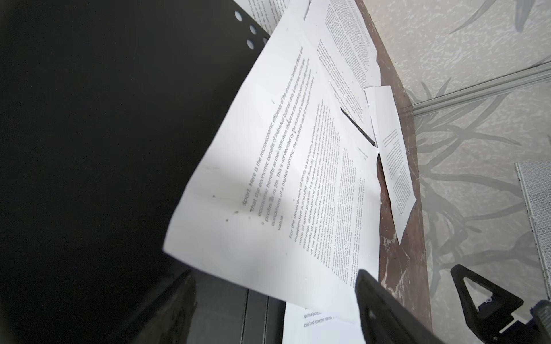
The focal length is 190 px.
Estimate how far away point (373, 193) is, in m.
0.322
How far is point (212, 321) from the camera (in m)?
0.117
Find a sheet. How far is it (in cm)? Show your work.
Pixel: (389, 136)
Edges: (378, 87), (407, 220)
Size in the image = √((407 − 378)² + (220 − 87)²) = 136 px
Physical size ≈ 29.6 cm
Depth = focal length × physical size ÷ size in the image = 190 × 29.6 ÷ 136 = 41.4 cm
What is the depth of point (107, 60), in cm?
9.6
